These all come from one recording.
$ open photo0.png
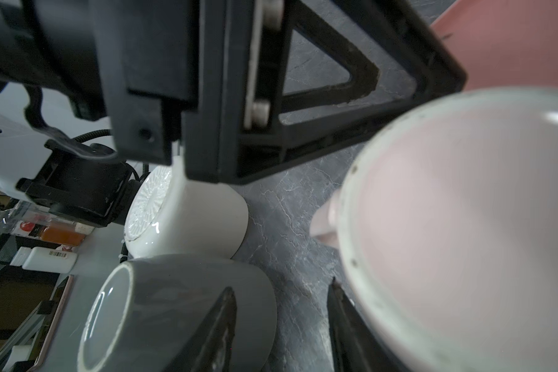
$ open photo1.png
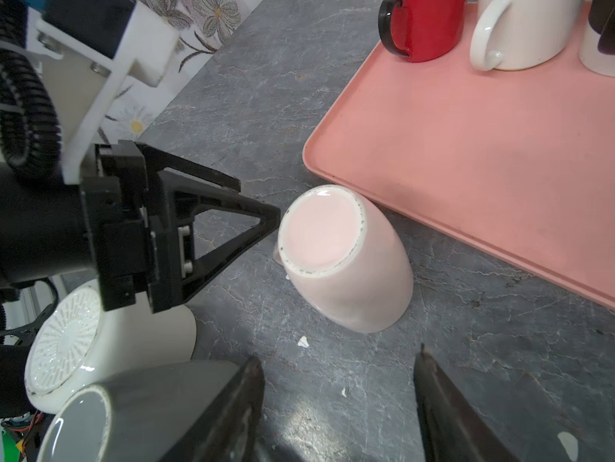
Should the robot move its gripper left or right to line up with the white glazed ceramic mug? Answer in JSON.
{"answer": "right"}

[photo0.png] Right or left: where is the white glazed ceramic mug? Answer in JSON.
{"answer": "left"}

